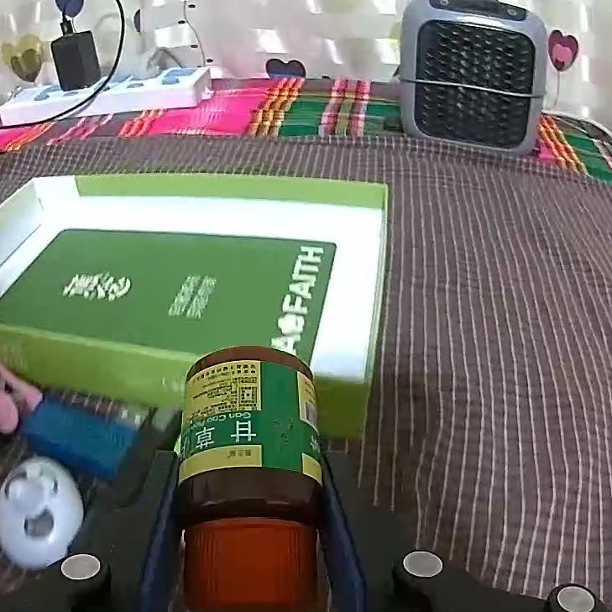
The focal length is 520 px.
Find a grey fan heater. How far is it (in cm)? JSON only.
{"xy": [473, 52], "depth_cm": 31.5}
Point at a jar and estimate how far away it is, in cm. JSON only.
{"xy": [249, 473], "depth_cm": 9.9}
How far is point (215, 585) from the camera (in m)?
0.09
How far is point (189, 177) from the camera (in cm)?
30.1
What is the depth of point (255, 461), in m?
0.10
